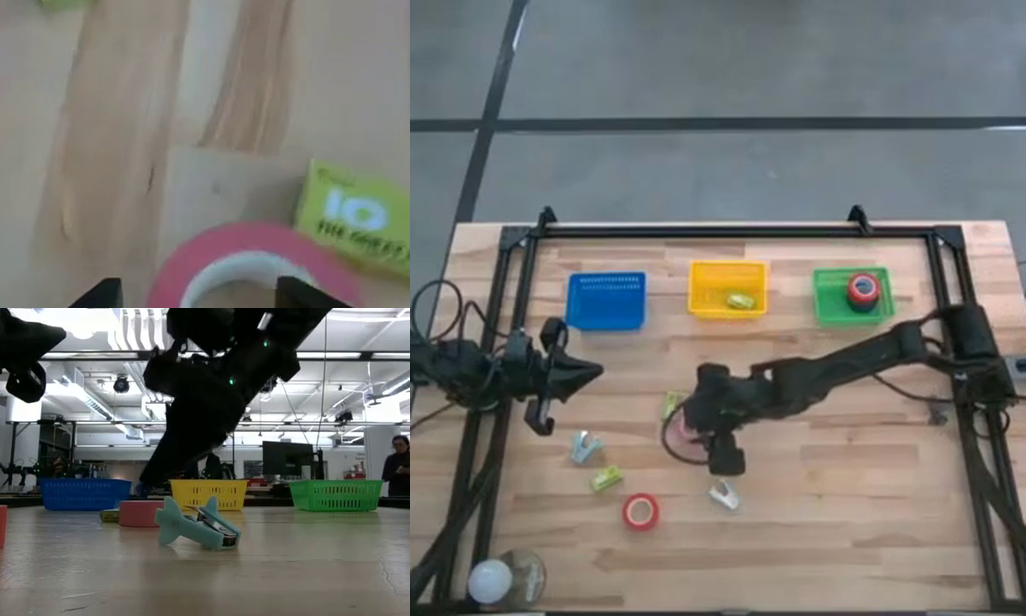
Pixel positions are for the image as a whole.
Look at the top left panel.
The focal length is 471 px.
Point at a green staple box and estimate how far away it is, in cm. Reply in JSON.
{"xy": [384, 224], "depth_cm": 14.8}
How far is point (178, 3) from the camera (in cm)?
19.8
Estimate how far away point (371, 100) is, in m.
0.181
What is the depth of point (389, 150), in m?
0.173
